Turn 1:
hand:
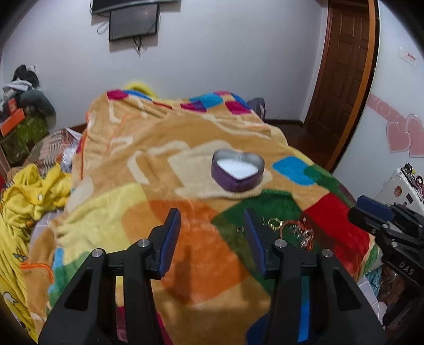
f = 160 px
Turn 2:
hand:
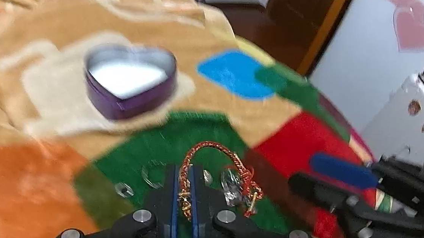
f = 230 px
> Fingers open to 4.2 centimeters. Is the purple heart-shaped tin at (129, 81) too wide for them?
Yes.
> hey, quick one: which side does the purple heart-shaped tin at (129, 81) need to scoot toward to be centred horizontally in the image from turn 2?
Right.
